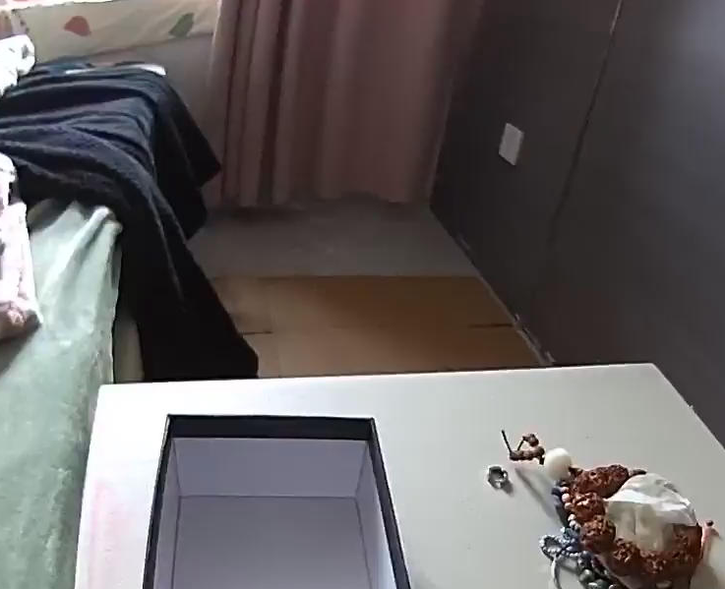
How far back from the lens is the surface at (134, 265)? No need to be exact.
28 in.
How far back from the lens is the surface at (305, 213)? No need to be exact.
70 in.
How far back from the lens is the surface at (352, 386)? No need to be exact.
16 in.
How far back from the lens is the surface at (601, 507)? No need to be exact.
11 in.
